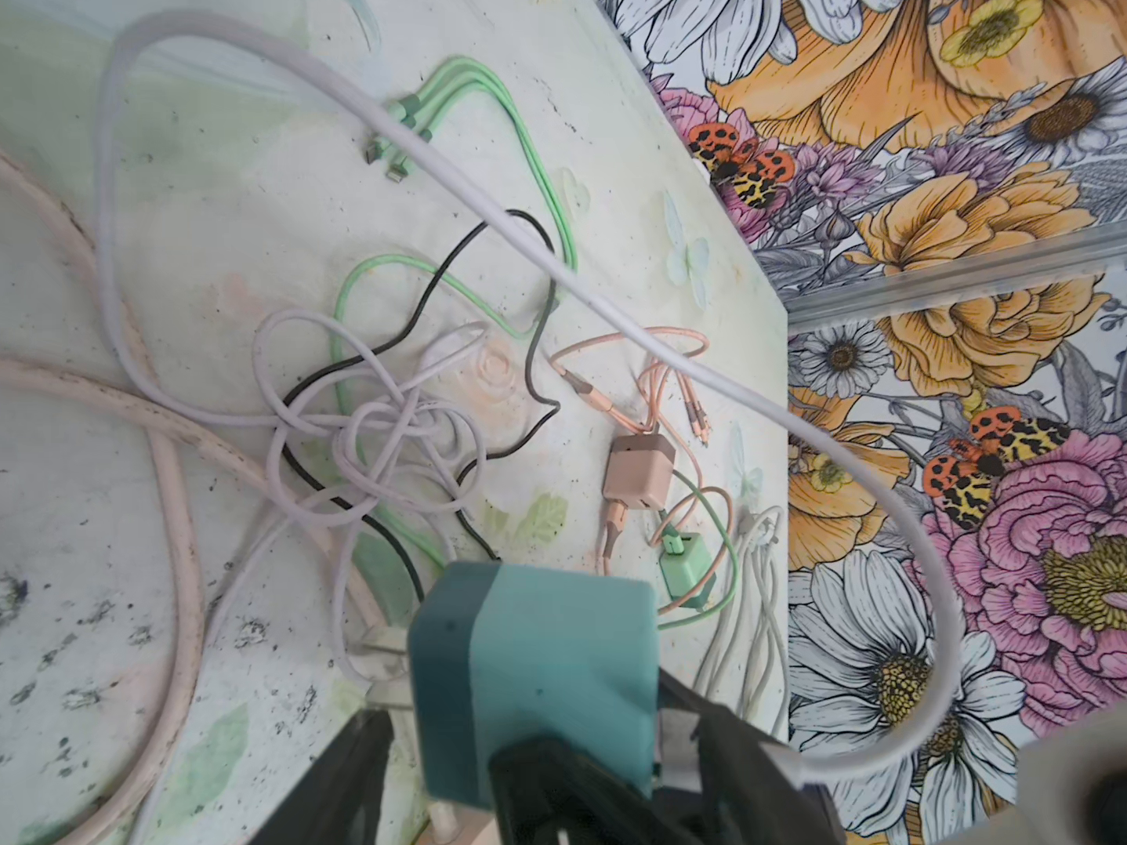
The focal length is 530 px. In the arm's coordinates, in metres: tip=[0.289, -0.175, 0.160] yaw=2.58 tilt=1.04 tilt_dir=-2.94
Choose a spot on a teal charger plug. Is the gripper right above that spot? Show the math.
Teal charger plug: at (545, 679)
Where the gripper would land: (214, 646)
Gap right in the image ≈ -0.001 m
Gap up in the image ≈ 0.010 m (as if seen from straight overhead; perspective puts the point's pixel below the landing spot)
Image right, in the arm's axes = (cos(yaw), sin(yaw)) = (cos(2.58), sin(2.58)) = (-0.846, 0.533)
Image up, in the arm's axes = (-sin(yaw), cos(yaw)) = (-0.533, -0.846)
Move = gap right × image right + gap up × image up = -0.001 × (-0.846, 0.533) + 0.010 × (-0.533, -0.846) = (-0.004, -0.009) m
Goal = tip + move = (0.289, -0.175) + (-0.004, -0.009) = (0.285, -0.184) m
Distance to move = √((-0.004)² + (-0.009)²) = 0.010 m
Lined up (within 0.02 m)? 0.010 < 0.02, so yes
